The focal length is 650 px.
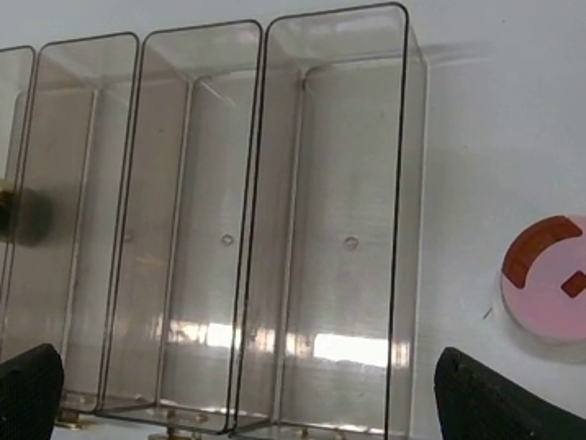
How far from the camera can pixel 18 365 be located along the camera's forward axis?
4.87 inches

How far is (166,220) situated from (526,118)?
0.229 m

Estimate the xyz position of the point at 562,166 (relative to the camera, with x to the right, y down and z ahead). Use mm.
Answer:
(144, -28, 350)

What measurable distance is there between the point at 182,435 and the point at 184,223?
13.9 centimetres

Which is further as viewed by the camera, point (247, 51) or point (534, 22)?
point (247, 51)

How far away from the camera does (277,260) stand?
15.53 inches

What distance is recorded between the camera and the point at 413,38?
36.0 cm

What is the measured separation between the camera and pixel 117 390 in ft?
1.356

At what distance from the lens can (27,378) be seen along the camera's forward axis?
12.4 cm

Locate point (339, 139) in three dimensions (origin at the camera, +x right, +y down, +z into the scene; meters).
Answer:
(0.028, -0.048, 0.398)

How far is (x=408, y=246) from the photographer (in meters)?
0.370

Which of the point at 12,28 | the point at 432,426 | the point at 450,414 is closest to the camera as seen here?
the point at 450,414

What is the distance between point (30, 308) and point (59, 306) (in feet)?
0.087

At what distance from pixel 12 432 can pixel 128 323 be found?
312 millimetres

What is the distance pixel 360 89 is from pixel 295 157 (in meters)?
0.057

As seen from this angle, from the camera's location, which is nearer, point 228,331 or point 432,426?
point 432,426

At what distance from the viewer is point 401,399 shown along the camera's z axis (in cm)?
35.0

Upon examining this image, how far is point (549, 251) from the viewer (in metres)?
0.242

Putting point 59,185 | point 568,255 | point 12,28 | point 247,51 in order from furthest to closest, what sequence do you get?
point 12,28 > point 59,185 > point 247,51 > point 568,255

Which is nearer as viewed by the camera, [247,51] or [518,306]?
[518,306]

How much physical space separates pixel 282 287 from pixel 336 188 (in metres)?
0.068

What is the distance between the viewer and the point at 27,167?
48.0 centimetres

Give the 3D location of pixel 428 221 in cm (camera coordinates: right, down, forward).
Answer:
(7.6, 0.1, 36.9)
